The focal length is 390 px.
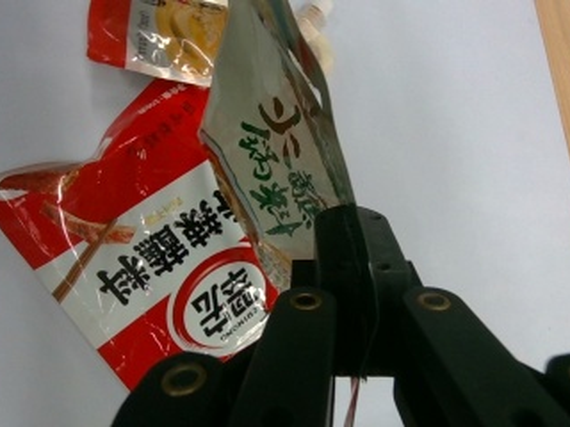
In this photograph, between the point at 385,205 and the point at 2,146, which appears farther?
the point at 385,205

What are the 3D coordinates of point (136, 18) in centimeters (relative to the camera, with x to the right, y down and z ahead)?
(-9.1, -12.0, 24.5)

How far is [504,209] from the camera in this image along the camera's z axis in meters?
0.337

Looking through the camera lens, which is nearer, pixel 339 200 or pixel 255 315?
pixel 339 200

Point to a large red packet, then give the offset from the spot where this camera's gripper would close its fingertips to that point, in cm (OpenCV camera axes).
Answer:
(143, 267), offset (-10.6, 2.8, 14.1)

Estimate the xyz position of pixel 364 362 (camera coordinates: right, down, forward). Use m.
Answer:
(0.016, 0.029, 0.075)

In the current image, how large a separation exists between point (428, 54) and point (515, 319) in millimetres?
248

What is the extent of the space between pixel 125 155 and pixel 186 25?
0.095m

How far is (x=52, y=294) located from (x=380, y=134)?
0.254 m

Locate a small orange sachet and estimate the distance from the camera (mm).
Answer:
[152,31], 246 mm

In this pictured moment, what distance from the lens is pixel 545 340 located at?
332 mm

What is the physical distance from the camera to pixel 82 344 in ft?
0.806

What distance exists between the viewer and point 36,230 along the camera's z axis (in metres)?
0.231

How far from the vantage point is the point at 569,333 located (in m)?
0.340

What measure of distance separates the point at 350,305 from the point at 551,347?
14.08 inches

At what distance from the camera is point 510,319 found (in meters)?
0.325

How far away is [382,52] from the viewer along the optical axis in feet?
1.059

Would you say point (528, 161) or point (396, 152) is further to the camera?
point (528, 161)

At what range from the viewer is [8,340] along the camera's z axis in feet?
0.779
